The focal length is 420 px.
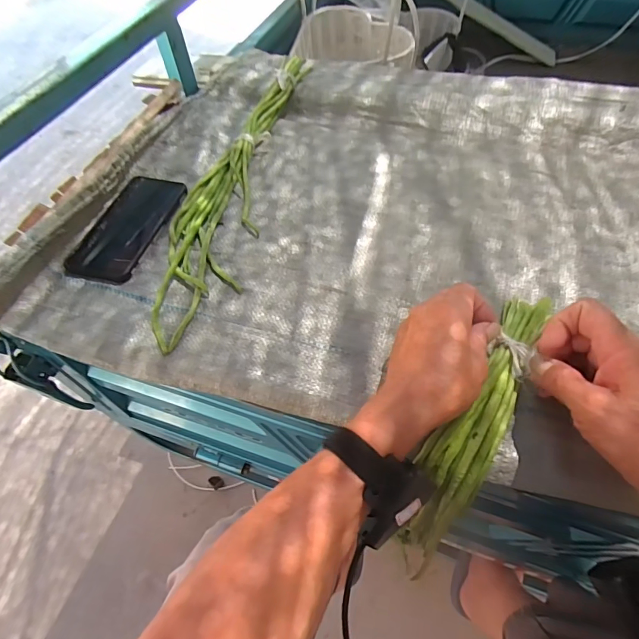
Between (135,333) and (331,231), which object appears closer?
(135,333)

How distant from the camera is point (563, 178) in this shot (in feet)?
1.788

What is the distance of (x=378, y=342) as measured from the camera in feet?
1.342

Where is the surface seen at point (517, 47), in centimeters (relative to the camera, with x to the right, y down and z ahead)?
(60.8, -83.7, 128.1)

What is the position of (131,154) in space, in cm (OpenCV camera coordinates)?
(-25.6, -22.5, 56.7)

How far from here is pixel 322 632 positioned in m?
0.970

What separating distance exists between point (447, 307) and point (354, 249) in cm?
17.7

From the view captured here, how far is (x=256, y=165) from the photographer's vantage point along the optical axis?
594 mm

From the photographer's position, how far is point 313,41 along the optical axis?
1.067 meters

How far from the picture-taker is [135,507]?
115.1 cm

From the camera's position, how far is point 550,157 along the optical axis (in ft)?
1.888

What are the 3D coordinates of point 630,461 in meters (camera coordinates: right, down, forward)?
(0.200, 0.091, 0.268)

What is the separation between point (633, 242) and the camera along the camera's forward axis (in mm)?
466

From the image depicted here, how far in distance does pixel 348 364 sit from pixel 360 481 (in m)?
0.131

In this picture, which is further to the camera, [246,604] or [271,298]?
[271,298]

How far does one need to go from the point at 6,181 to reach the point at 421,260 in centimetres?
234.4

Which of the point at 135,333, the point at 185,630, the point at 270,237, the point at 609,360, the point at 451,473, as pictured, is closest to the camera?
the point at 185,630

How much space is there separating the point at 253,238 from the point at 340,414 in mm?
247

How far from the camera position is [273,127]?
64.8 cm

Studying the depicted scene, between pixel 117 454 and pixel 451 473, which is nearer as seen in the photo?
pixel 451 473

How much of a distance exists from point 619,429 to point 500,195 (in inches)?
13.69

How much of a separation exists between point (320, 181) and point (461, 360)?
13.87 inches

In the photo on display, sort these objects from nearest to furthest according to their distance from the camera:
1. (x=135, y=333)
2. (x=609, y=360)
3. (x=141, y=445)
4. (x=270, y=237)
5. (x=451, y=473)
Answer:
(x=609, y=360)
(x=451, y=473)
(x=135, y=333)
(x=270, y=237)
(x=141, y=445)
